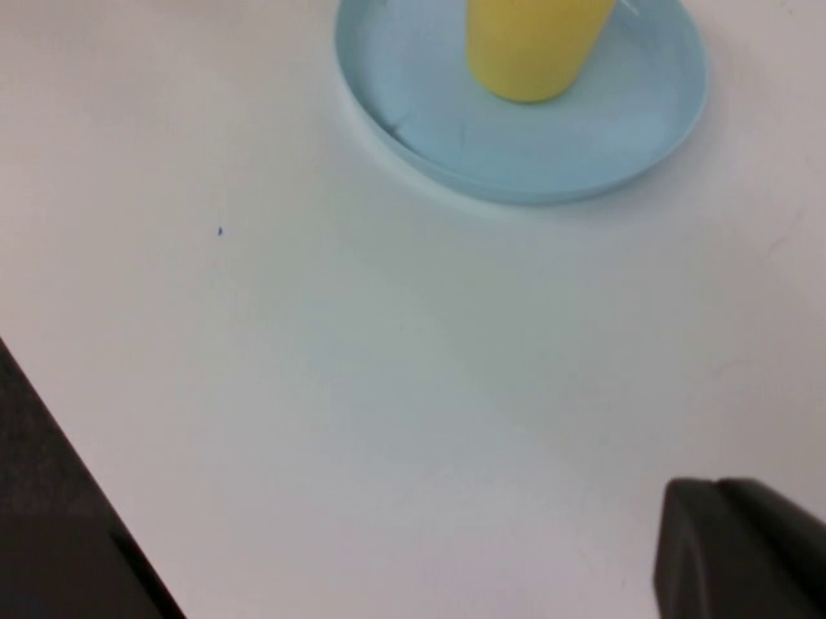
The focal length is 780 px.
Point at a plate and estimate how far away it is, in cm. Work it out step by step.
Pixel: (572, 147)
Endpoints: (356, 101), (705, 101)
Size in the image = 705 - 356 = 349 px
Physical size: about 16.7 cm
Depth = focal length * physical size / size in the image = 780 * 16.7 / 349 = 37.3 cm
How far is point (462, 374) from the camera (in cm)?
31.6
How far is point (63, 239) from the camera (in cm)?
33.6
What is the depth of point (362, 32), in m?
0.39
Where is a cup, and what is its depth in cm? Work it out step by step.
Pixel: (529, 45)
Endpoints: (467, 51), (589, 51)
Size in the image = 589 - 467 = 122 px
Physical size: about 5.6 cm
Depth = focal length * physical size / size in the image = 780 * 5.6 / 122 = 35.8 cm
